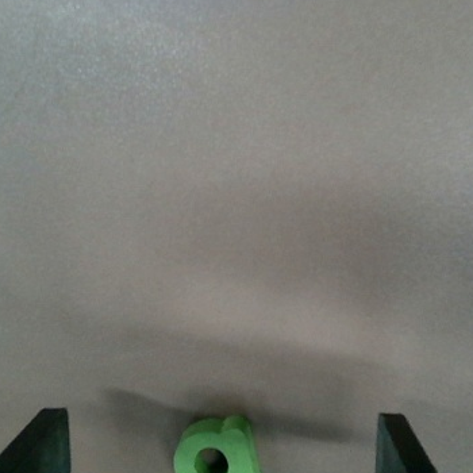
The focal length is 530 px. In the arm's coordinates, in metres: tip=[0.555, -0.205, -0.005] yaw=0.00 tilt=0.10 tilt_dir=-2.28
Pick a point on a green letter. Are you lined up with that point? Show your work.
Green letter: pixel (223, 464)
Going straight down, the gripper lands at: (224, 437)
Gap right in the image ≈ -0.001 m
Gap up in the image ≈ -0.009 m
Image right, in the arm's axes = (cos(yaw), sin(yaw)) = (cos(0.00), sin(0.00)) = (1.000, 0.000)
Image up, in the arm's axes = (-sin(yaw), cos(yaw)) = (0.000, 1.000)
Move = gap right * image right + gap up * image up = -0.001 * (1.000, 0.000) + (-0.009) * (0.000, 1.000) = (-0.001, -0.009) m
Target = tip + move = (0.555, -0.205) + (-0.001, -0.009) = (0.554, -0.214) m
Length of the move = sqrt((-0.001)^2 + (-0.009)^2) = 0.009 m
Lined up (within 0.02 m)? 0.009 < 0.02, so yes
